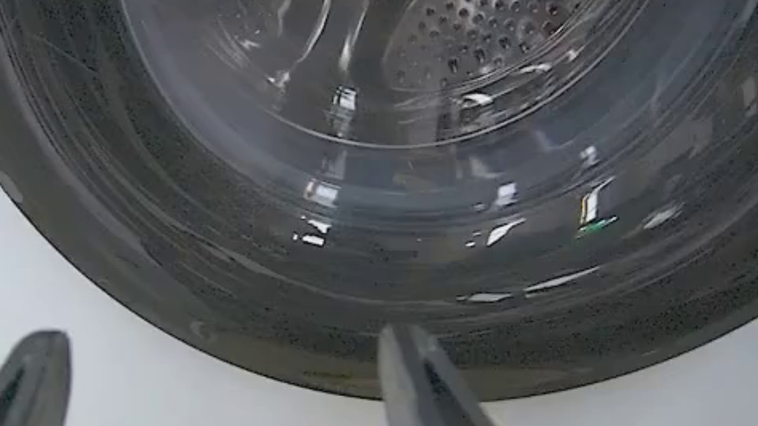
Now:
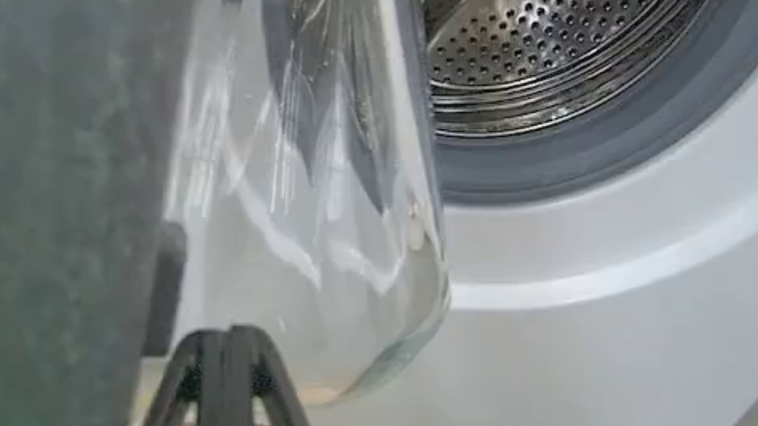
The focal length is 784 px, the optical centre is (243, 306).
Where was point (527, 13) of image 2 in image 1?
out of view
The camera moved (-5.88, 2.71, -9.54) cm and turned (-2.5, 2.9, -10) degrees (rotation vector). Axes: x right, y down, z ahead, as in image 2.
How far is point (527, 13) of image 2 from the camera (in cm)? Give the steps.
In image 1: out of view, so can't triangulate
Depth ≈ 81.3 cm
